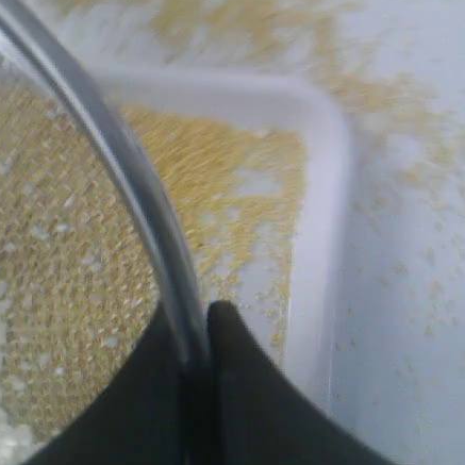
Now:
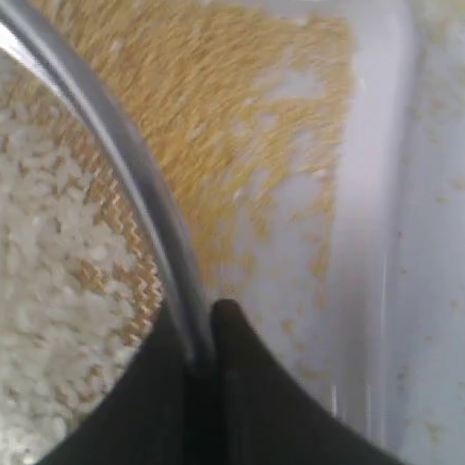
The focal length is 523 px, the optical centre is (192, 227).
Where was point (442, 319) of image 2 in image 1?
[387, 389]
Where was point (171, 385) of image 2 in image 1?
on the gripper
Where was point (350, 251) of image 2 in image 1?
[306, 325]
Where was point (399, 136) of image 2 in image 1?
[347, 227]
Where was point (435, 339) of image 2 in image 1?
[382, 407]
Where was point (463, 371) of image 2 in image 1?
[407, 437]
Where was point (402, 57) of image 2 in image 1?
[348, 162]
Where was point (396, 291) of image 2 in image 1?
[346, 362]
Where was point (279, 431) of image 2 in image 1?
on the gripper
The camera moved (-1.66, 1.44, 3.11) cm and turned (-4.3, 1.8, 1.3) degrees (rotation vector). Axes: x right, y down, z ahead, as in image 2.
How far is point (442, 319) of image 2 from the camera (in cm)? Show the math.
Match in image 1: (387, 389)
Lens distortion: small
Corrected for the turn = (387, 389) rotated by (4.3, -1.8, -1.3) degrees = (368, 341)
Parallax in x = 368 - 442 = -74 px
Pixels from centre = 368 - 192 = 176 px
Depth = (focal length · move right - pixels from centre · move ahead) / parallax = (523 · (-1.66) - 176 · 3.11) / (-74) = (-868.18 - 547.36) / (-74) = -1415.54 / (-74) = 19.1 cm
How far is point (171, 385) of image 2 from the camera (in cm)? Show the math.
Match in image 1: it moves with the camera, so can't triangulate
Estimated depth ≈ 8.7 cm
